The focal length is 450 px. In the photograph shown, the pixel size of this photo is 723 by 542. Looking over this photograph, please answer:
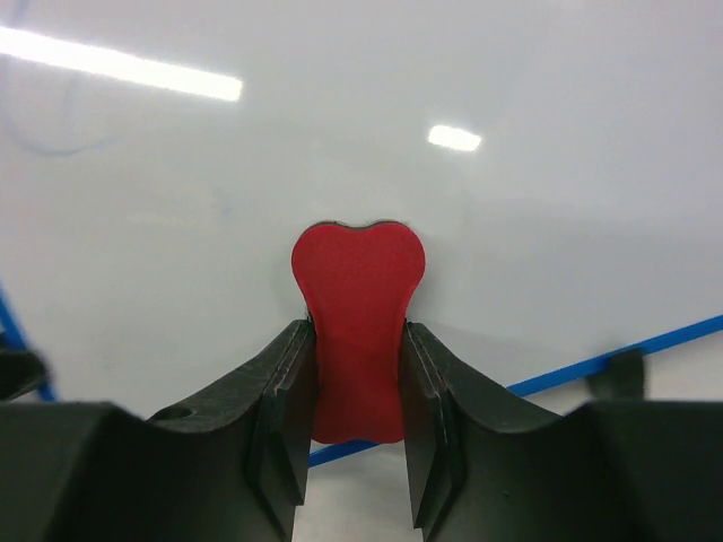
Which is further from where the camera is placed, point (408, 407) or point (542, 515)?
point (408, 407)

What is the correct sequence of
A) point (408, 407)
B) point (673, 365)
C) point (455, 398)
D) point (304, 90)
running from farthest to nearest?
point (673, 365), point (304, 90), point (408, 407), point (455, 398)

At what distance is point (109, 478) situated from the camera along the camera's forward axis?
3.8 centimetres

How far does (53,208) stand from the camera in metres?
0.145

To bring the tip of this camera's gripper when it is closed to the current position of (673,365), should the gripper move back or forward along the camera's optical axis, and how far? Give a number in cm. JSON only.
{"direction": "forward", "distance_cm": 2.6}

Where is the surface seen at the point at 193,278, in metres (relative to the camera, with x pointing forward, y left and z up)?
(0.153, 0.057, -0.003)

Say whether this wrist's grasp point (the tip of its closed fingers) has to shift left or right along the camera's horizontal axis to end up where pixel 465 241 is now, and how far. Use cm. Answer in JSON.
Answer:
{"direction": "right", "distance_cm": 4.0}

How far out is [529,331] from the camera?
16.3 centimetres

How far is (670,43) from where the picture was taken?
0.149 meters

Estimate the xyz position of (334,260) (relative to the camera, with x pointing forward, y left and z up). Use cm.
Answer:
(13.1, 0.7, 0.3)

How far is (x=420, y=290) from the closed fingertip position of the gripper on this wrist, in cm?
2.9

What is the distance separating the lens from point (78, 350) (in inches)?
6.05

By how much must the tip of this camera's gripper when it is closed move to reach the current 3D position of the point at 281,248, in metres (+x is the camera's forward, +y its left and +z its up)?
(0.003, 0.024, 0.026)

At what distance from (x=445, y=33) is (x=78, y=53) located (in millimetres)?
117

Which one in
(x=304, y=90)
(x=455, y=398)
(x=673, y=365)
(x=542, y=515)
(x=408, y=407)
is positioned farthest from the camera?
(x=673, y=365)

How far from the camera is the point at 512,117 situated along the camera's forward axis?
0.150 metres

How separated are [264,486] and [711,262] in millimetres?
175

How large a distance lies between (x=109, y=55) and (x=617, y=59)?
0.167 metres

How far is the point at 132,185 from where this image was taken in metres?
0.146

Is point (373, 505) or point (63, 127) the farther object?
point (373, 505)

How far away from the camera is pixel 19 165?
0.466 feet

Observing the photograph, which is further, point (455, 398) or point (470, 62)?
point (470, 62)

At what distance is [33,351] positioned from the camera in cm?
15.2

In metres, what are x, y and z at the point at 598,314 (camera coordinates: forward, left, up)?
(0.164, -0.089, -0.017)

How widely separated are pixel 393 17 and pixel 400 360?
10.9cm

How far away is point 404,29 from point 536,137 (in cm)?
5.7

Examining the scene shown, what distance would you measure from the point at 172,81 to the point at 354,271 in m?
0.085
